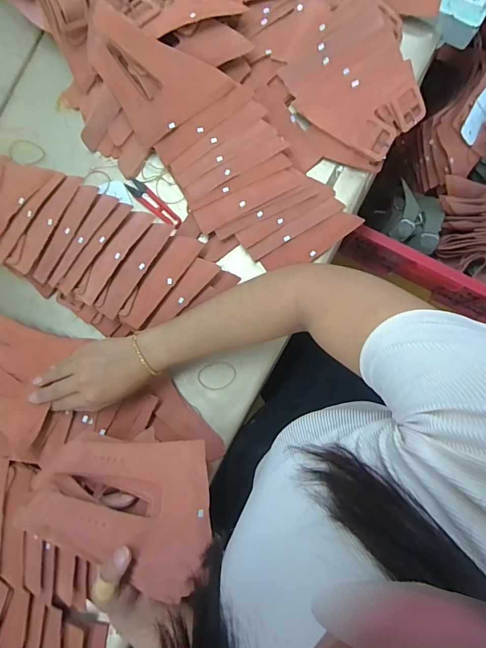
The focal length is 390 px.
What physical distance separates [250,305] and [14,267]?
1.130 feet

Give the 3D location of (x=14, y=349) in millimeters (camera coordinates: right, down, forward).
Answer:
(-302, 34, 515)

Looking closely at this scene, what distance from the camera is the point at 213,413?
21.47 inches

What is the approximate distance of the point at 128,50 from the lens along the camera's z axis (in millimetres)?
490

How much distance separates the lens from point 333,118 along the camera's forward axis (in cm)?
53.3

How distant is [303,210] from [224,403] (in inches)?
11.45

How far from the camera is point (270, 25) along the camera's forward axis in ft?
1.77

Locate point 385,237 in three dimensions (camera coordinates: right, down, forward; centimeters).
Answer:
(26.4, -16.1, 72.2)

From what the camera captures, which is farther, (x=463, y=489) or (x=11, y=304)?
(x=11, y=304)

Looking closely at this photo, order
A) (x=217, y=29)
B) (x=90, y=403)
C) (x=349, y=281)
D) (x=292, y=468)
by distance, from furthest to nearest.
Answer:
(x=217, y=29) → (x=90, y=403) → (x=349, y=281) → (x=292, y=468)

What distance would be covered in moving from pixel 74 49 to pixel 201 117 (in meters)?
0.20

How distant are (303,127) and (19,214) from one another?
40.2cm

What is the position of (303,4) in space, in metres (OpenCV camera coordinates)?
(0.083, -0.439, 0.535)

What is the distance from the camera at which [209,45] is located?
1.681 ft

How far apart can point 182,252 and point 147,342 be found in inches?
5.57

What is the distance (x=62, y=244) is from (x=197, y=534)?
0.39m

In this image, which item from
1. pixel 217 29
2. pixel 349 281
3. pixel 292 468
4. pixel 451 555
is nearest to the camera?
pixel 451 555

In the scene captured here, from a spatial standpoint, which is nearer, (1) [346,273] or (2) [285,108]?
(1) [346,273]

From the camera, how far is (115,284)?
0.51 m

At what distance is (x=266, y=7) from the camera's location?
53.4cm

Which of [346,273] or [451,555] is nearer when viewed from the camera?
[451,555]

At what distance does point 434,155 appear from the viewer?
30.18 inches

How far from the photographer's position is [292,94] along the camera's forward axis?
0.54m
